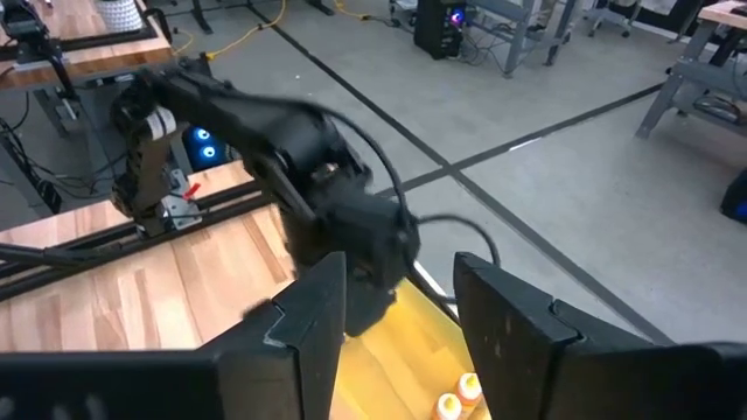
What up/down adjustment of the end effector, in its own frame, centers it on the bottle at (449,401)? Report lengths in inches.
Down 12 in
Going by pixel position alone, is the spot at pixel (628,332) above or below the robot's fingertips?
Below
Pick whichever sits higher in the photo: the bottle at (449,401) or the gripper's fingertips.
The gripper's fingertips
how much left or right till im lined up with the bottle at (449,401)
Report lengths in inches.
Right 3 in
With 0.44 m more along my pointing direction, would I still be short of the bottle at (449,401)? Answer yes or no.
No
